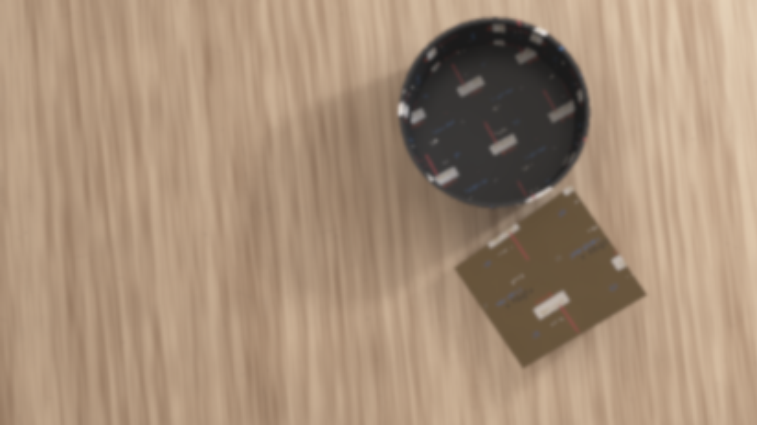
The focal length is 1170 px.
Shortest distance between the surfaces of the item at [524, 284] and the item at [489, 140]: 6 mm
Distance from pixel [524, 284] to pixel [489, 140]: 119 mm
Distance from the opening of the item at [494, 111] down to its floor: 74 mm
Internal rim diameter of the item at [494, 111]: 134 mm
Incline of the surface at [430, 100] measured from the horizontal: 1 degree
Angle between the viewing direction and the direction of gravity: 6 degrees
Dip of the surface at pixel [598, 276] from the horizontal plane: 38 degrees
